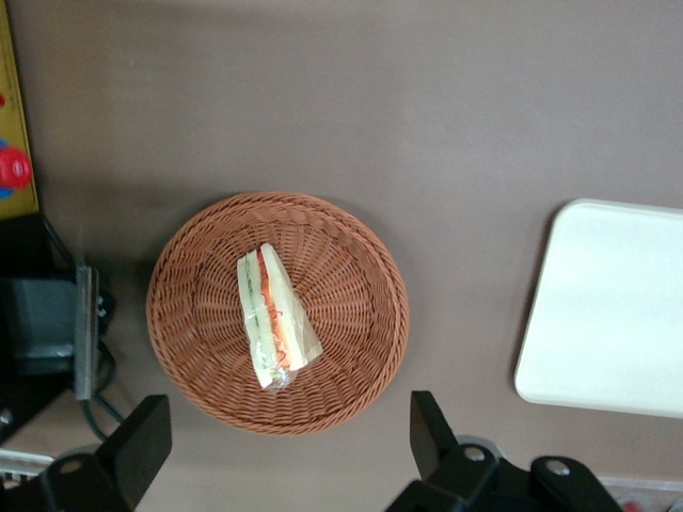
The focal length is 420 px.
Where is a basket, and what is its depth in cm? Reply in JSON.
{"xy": [359, 352], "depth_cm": 52.3}
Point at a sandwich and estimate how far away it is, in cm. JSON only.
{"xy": [274, 318], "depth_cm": 41.9}
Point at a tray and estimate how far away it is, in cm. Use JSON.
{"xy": [613, 309], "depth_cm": 51.9}
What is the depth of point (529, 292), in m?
0.515
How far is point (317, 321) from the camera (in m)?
0.503
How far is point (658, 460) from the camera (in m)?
0.579
